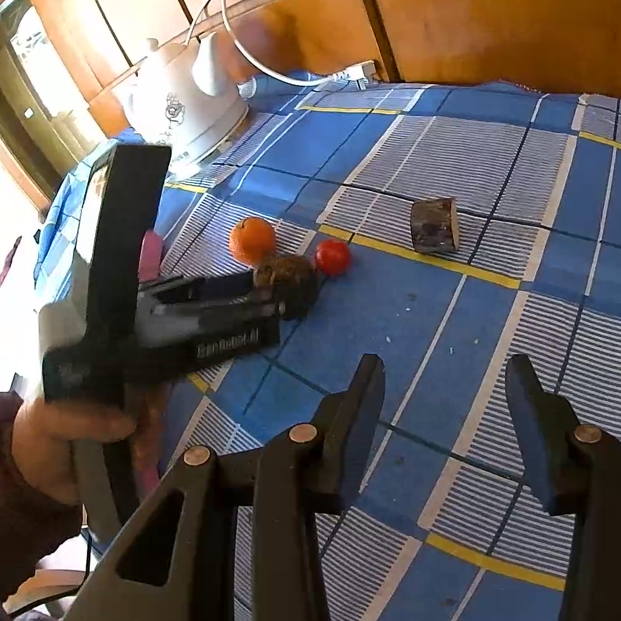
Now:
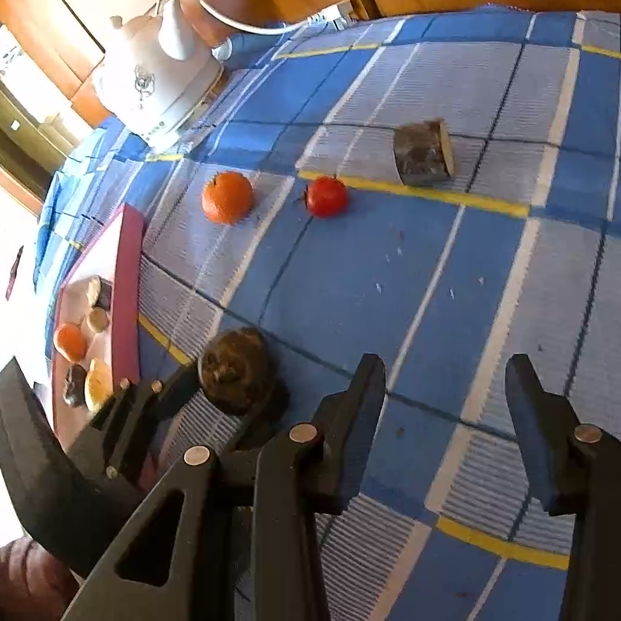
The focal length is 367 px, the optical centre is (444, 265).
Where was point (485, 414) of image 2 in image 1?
[472, 450]
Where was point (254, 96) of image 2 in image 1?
[278, 143]
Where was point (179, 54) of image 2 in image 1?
[211, 90]
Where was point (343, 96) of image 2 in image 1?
[363, 159]
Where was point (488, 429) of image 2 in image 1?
[475, 463]
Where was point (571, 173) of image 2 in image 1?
[559, 253]
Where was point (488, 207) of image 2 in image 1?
[486, 278]
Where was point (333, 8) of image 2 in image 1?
[358, 67]
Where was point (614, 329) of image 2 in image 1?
[583, 387]
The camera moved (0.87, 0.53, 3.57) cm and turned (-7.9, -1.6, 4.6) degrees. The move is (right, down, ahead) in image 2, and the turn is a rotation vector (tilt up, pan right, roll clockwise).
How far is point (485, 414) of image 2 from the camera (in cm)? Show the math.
Match in image 1: (472, 450)
Lens distortion: too large to triangulate
Estimated depth ≈ 15.0 cm
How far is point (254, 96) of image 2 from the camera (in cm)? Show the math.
Match in image 1: (278, 143)
Lens distortion: too large to triangulate
Estimated depth ≈ 31.7 cm
